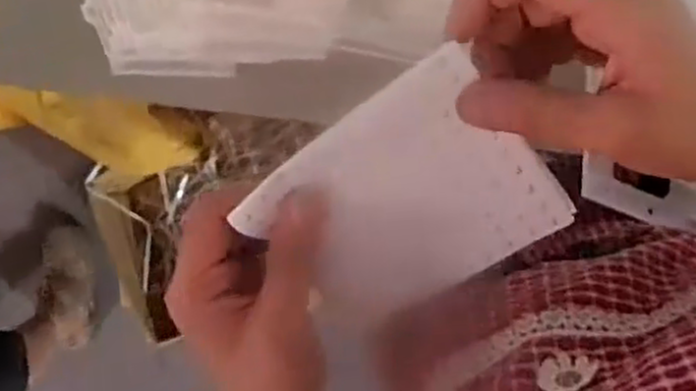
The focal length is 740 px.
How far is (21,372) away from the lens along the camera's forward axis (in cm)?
119.9

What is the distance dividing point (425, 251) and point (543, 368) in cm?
7.9

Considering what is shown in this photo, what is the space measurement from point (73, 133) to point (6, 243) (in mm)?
587

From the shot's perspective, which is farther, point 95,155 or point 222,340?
point 95,155

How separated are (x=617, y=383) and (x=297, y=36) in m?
0.30

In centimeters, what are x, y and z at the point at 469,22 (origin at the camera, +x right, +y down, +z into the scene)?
(5.0, -7.2, 30.7)

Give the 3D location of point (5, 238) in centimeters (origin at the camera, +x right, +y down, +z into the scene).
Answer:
(-69.6, 8.7, 151.2)

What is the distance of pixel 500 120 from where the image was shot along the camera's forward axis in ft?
1.02

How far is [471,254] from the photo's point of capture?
36.8 centimetres

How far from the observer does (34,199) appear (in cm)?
150.0

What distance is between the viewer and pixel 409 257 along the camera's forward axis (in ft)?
1.21

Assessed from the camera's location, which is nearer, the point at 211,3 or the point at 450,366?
the point at 450,366

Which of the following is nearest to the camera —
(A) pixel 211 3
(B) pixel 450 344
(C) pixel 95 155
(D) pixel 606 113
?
(D) pixel 606 113

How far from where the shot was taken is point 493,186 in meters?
0.35

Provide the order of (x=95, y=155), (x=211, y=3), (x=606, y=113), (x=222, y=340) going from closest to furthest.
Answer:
(x=606, y=113)
(x=222, y=340)
(x=211, y=3)
(x=95, y=155)

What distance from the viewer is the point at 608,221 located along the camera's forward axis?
0.52m

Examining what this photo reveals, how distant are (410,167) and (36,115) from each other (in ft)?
2.88

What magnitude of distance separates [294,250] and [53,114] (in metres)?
0.80

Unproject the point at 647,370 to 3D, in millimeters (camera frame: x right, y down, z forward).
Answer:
(119, 70, 296)

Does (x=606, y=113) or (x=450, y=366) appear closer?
(x=606, y=113)

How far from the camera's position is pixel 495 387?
1.084 feet

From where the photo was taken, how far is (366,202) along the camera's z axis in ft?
1.16

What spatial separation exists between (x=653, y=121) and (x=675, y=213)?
264 mm
